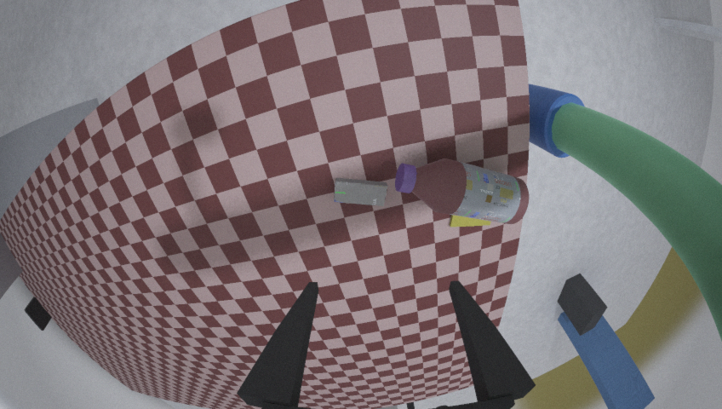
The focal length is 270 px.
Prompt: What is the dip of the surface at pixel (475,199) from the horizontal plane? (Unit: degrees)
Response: 6

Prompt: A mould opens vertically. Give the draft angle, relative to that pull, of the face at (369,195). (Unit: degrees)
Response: 90

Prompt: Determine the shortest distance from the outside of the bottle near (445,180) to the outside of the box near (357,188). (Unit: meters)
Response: 0.014

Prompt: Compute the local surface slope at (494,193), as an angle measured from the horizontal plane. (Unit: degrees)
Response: 26

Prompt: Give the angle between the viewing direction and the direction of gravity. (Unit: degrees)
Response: 30

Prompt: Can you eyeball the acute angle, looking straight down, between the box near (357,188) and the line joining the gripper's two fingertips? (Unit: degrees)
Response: 9

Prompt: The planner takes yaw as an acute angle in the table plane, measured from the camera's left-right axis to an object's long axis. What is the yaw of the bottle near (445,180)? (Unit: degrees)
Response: 12

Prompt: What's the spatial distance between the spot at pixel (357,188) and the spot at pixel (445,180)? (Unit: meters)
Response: 0.099

